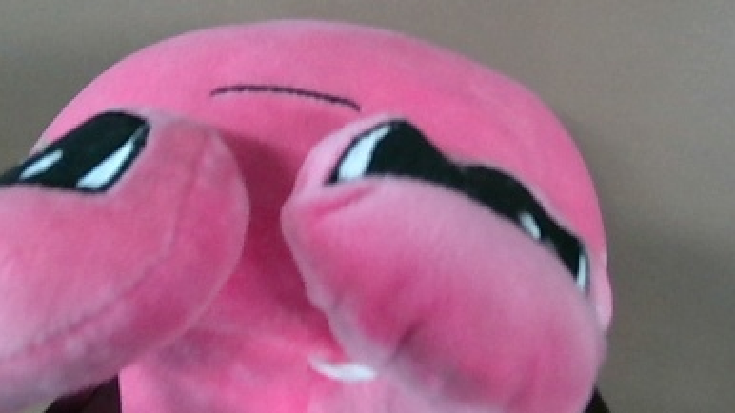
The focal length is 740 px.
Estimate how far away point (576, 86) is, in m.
0.284
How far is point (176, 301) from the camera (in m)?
0.112
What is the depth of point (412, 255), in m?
0.098
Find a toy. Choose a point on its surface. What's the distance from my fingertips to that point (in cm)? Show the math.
Where the fingertips would meet: pixel (344, 393), depth ≈ 16.4 cm
Toy: pixel (322, 235), depth ≈ 10.3 cm
Forward = object depth − fingertip depth = 10.3 − 16.4 = -6.1 cm
Right of the fingertips ≈ 0.1 cm
Down from the fingertips ≈ -4.4 cm
Total distance = √(forward² + right² + down²) = √((-6.1)² + 0.1² + (-4.4)²) = 7.5 cm
